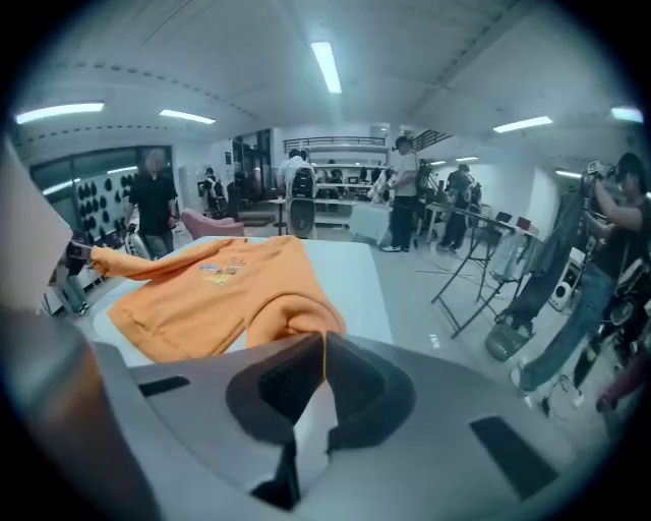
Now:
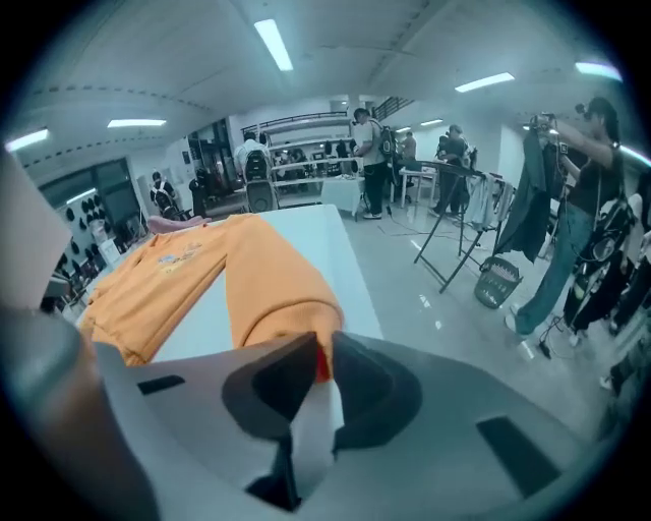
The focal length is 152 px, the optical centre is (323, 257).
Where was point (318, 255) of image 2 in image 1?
[354, 304]
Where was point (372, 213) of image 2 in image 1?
[399, 246]
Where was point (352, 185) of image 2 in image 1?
[381, 214]
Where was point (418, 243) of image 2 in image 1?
[438, 284]
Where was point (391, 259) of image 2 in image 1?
[409, 296]
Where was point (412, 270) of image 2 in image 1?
[428, 310]
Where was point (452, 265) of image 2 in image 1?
[468, 311]
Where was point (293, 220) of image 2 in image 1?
[330, 256]
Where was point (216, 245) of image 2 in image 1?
[261, 267]
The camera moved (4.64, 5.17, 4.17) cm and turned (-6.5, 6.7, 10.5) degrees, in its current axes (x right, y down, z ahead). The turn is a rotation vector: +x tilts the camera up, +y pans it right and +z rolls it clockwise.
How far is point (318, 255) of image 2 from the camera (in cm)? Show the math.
Same point in image 1: (354, 304)
Lens distortion: small
Corrected for the turn = (354, 304) rotated by (6.5, -6.7, -10.5) degrees = (341, 281)
Parallax in y = 281 - 255 = 26 px
Pixels from centre = 281 - 257 = 24 px
Depth = (focal length * move down - pixels from centre * move ahead) / parallax = (152 * 5.17 - 24 * 4.17) / 26 = (785.84 - 100.08) / 26 = 685.76 / 26 = 26.4 cm
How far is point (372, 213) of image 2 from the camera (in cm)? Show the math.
Same point in image 1: (399, 246)
Lens distortion: small
Corrected for the turn = (399, 246) rotated by (6.5, -6.7, -10.5) degrees = (375, 218)
Parallax in y = 218 - 213 = 5 px, too small to triangulate
Depth ≈ 243.1 cm
